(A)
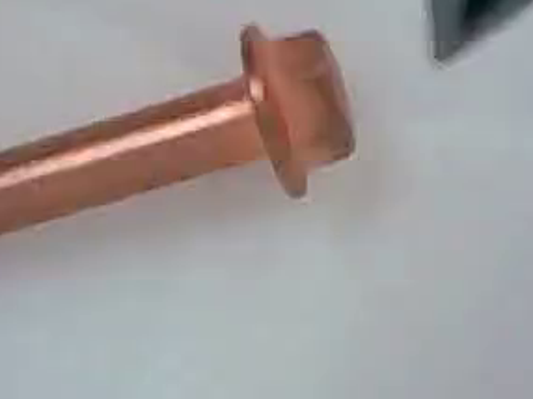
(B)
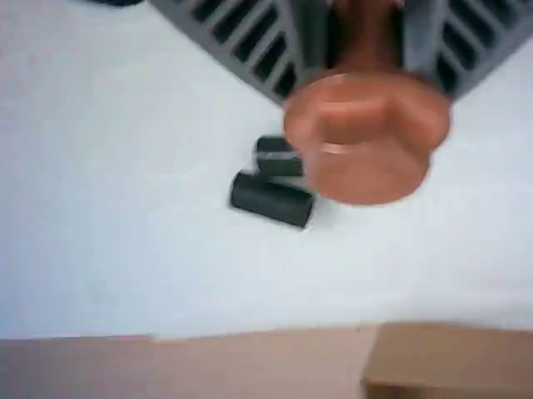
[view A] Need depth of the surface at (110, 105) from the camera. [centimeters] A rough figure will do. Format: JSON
{"value_cm": 21}

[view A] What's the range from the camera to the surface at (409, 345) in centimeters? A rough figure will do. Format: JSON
{"value_cm": 23}

